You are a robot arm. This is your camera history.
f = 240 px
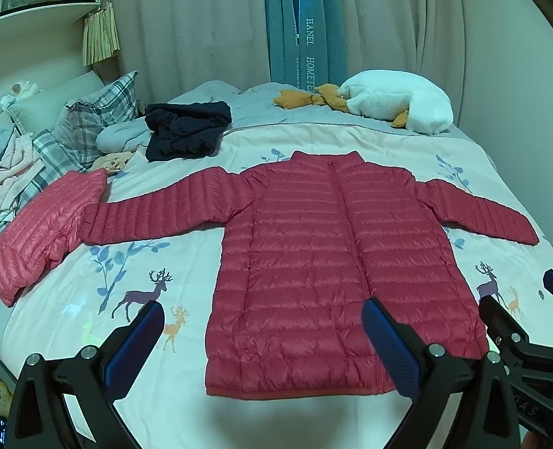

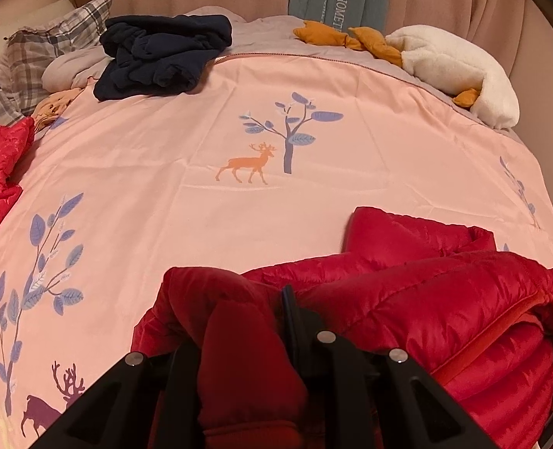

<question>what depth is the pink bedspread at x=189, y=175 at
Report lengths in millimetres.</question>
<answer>249 millimeters.</answer>
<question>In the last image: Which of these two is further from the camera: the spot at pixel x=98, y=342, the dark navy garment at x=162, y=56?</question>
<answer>The dark navy garment at x=162, y=56.</answer>
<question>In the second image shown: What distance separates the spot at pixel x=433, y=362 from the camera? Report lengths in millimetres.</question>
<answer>90 millimeters.</answer>
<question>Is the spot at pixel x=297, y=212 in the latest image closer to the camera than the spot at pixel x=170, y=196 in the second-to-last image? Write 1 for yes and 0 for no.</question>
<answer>1</answer>
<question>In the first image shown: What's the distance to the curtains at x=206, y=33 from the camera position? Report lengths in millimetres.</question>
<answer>1058 millimeters.</answer>
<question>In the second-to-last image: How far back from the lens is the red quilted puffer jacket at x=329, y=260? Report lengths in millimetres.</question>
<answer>343 millimeters.</answer>
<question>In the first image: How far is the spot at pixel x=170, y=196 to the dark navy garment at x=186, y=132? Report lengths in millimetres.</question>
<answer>303 millimeters.</answer>
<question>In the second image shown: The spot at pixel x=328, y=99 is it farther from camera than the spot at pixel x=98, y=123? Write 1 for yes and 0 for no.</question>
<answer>1</answer>
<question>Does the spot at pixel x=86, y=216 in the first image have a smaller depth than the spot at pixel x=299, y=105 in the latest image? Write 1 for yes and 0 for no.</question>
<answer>0</answer>
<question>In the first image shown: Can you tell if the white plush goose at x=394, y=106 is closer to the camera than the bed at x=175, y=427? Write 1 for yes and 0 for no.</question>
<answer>0</answer>
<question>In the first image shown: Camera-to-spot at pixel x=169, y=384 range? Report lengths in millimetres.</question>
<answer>227 millimeters.</answer>
